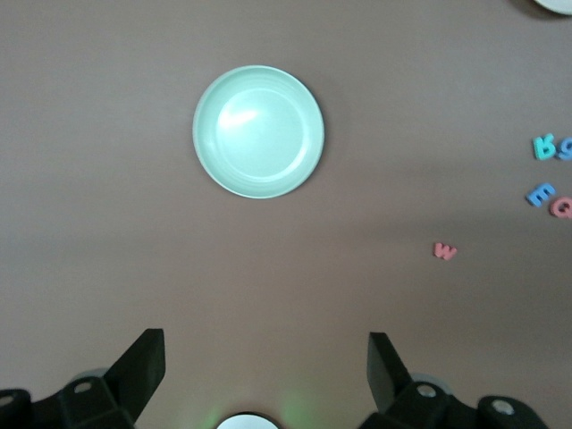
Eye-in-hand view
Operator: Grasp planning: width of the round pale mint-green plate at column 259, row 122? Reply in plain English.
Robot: It measures about 20.2 centimetres.
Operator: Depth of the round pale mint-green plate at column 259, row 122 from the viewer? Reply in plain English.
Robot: Roughly 54.8 centimetres from the viewpoint.
